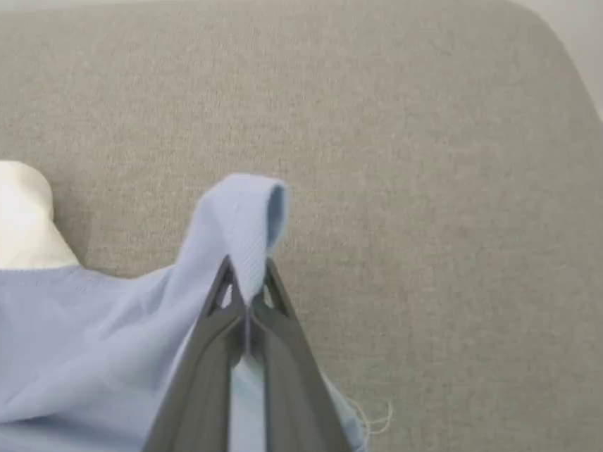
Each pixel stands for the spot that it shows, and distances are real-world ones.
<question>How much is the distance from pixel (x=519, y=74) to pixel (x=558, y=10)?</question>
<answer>The distance is about 26.8 cm.</answer>
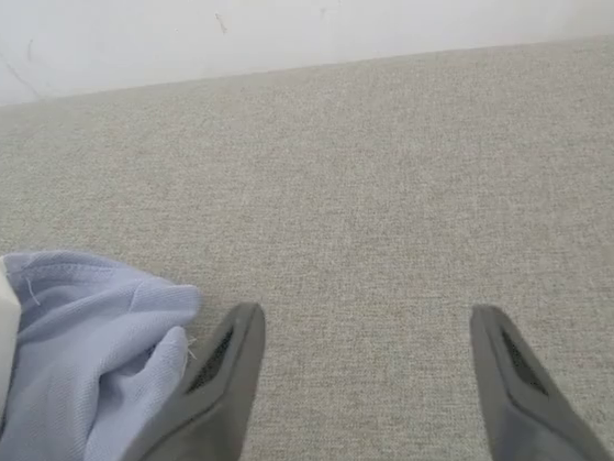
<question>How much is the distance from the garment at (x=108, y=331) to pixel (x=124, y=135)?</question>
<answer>The distance is about 22.0 cm.</answer>
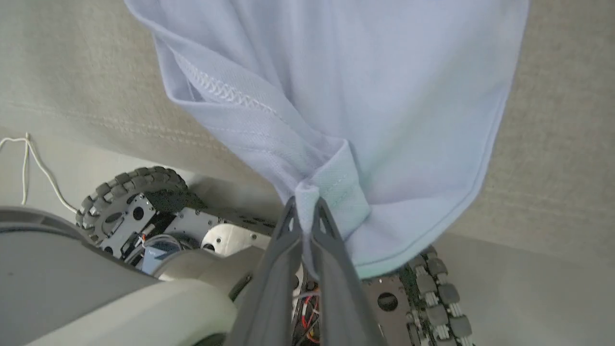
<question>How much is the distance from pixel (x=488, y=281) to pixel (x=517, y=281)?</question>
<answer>The distance is about 5.1 cm.</answer>
